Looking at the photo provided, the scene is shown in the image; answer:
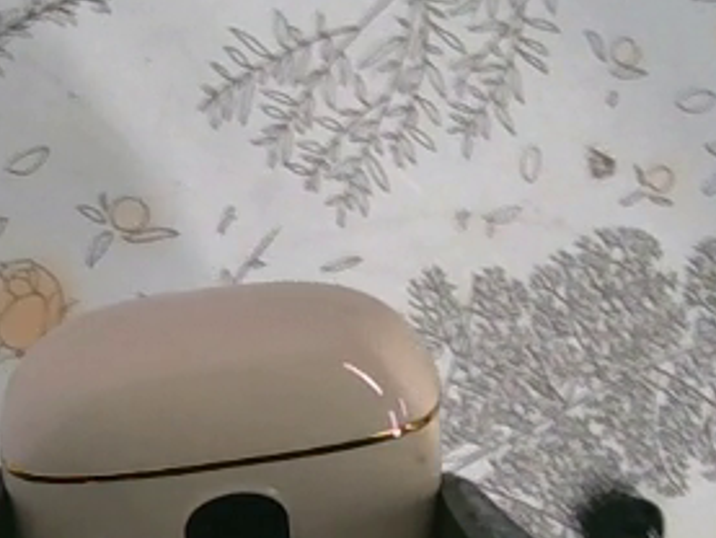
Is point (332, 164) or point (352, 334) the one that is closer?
point (352, 334)

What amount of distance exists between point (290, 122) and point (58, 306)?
63mm

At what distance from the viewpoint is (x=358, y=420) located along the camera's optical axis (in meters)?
0.13

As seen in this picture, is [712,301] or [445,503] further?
[712,301]

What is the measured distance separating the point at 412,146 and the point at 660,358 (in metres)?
0.08

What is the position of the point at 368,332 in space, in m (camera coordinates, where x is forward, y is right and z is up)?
(0.127, 0.001, -0.007)

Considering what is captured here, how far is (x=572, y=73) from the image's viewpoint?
24.6cm

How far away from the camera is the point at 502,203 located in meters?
0.25

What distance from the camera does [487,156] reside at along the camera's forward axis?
245mm

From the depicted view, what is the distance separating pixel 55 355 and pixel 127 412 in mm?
12

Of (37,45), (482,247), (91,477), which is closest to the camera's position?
(91,477)

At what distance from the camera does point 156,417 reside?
0.12 m

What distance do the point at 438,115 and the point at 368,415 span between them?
0.416 ft

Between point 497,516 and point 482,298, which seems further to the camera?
point 482,298

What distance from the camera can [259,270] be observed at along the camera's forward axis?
0.24 meters

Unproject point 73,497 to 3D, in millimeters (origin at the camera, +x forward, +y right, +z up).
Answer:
(122, -32, -26)

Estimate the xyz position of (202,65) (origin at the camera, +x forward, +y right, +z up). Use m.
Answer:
(0.231, -0.032, 0.041)

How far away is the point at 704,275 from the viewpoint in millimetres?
259

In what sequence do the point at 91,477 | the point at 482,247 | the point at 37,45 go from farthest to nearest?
the point at 482,247 > the point at 37,45 > the point at 91,477

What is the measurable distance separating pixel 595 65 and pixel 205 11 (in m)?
0.08

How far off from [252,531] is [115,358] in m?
0.03

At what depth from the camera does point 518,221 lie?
24.9cm

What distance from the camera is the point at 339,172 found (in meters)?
0.24
